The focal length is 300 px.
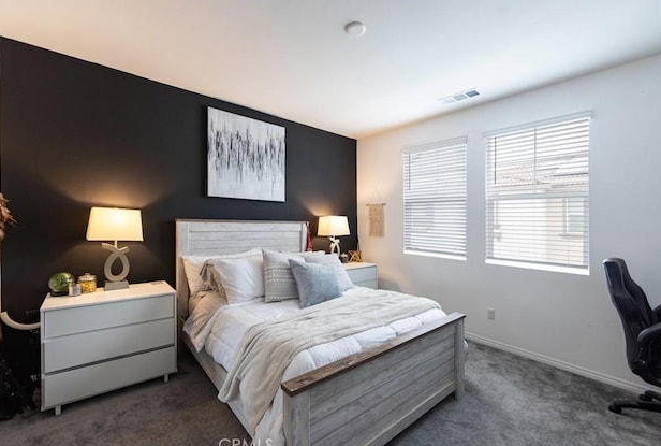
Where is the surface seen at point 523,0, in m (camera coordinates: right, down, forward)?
(1.15, -1.32, 1.80)

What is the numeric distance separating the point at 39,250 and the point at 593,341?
4.62 meters

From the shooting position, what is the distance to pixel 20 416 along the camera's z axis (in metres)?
2.03

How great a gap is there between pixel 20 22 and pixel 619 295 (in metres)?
4.37

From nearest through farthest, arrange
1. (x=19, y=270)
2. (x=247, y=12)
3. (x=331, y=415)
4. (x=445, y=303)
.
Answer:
(x=331, y=415) < (x=247, y=12) < (x=19, y=270) < (x=445, y=303)

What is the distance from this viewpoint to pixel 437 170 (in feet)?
12.6

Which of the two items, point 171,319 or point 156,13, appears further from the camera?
point 171,319

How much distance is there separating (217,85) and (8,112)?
156cm

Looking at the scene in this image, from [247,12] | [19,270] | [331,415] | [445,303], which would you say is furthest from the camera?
[445,303]

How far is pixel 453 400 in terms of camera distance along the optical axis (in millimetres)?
2262

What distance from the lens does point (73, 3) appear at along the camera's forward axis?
1878 millimetres

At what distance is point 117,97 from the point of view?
271cm

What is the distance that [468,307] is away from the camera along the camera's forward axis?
347cm

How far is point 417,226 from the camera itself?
4069 mm

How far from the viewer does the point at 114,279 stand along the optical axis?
256 centimetres

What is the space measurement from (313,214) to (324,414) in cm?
295

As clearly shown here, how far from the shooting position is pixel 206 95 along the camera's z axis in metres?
3.21

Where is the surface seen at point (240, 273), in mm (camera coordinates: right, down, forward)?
(-773, 436, 2632)

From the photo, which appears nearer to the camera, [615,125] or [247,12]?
[247,12]

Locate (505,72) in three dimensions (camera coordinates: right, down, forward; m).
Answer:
(1.53, -1.31, 2.64)

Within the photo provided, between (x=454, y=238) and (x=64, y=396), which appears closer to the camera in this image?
(x=64, y=396)

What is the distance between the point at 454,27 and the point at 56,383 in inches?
141

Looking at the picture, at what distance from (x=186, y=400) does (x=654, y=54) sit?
4402mm
